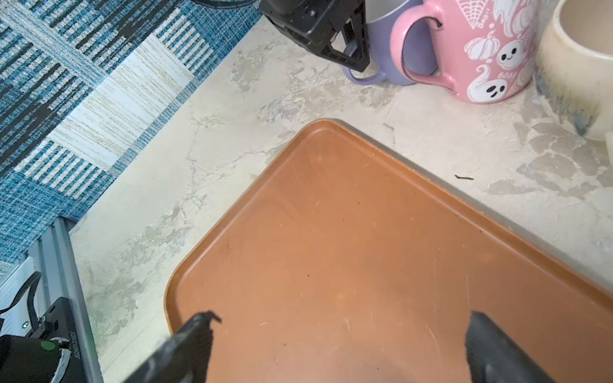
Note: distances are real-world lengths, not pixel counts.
the spot at pixel 179,116–the spot at pixel 239,68 distance	14 centimetres
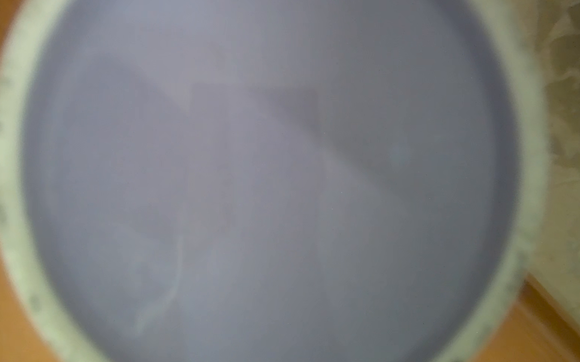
the spot at pixel 13,21–the spot at pixel 247,350 distance	17 centimetres
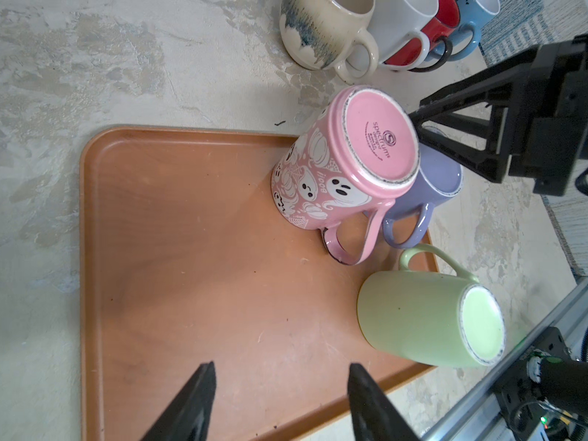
the spot at pixel 531,303–the spot at pixel 187,43 distance	63 centimetres
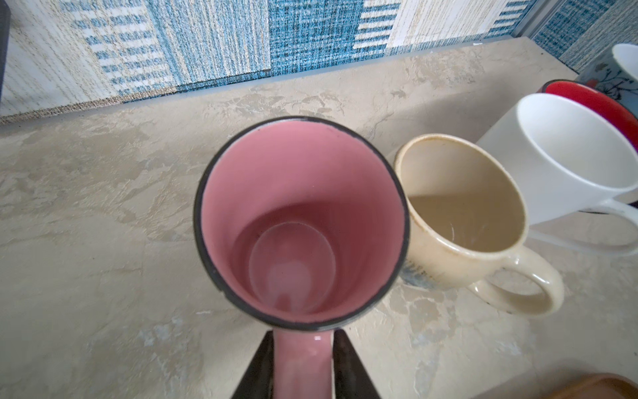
the spot at pixel 569,181–the spot at pixel 71,159 distance	40 centimetres
